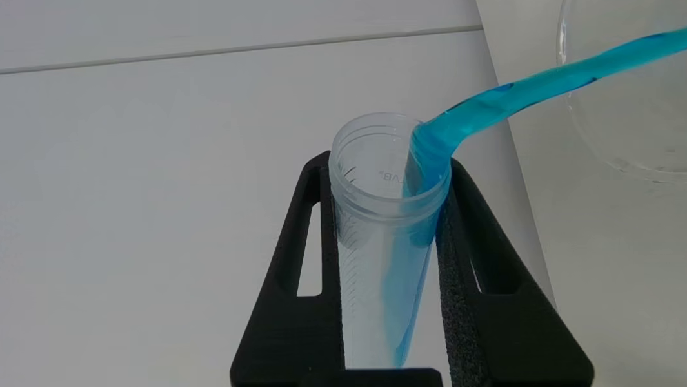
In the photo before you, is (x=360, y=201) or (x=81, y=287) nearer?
(x=360, y=201)

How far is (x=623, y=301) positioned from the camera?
0.966ft

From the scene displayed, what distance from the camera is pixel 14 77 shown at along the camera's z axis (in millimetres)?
369

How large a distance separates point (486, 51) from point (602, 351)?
0.973ft

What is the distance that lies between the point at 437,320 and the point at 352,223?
274mm

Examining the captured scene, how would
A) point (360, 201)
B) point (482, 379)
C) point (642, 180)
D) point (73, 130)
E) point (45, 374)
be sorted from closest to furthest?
point (482, 379)
point (360, 201)
point (642, 180)
point (45, 374)
point (73, 130)

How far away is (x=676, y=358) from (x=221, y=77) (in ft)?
1.35

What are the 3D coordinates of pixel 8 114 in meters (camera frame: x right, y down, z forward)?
(-0.293, -0.069, 0.363)

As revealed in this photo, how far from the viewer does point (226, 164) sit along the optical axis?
14.87 inches

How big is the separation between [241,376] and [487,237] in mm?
60

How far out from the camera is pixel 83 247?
35.2 centimetres

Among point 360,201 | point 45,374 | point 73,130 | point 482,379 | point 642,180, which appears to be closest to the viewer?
point 482,379

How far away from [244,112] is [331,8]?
0.468 feet

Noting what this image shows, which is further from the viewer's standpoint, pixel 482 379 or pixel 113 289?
pixel 113 289

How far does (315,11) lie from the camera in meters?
0.42

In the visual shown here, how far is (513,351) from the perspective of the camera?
0.07 meters

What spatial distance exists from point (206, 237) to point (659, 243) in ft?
1.10

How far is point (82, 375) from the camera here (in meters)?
0.33

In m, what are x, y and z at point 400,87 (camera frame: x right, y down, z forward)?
(0.057, -0.105, 0.410)

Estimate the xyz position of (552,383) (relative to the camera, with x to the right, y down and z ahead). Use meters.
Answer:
(0.032, 0.029, 0.063)

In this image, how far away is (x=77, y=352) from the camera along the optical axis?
0.34 metres

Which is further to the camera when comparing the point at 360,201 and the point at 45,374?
the point at 45,374

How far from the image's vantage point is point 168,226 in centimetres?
36.2
